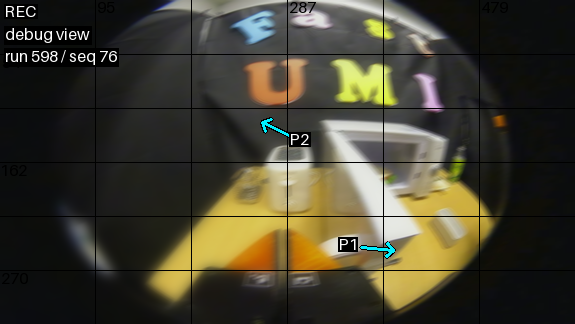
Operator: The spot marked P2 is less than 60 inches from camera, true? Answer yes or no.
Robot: Yes.
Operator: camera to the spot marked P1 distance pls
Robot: 3.0 inches.
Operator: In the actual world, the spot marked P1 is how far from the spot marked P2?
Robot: 29.1 inches.
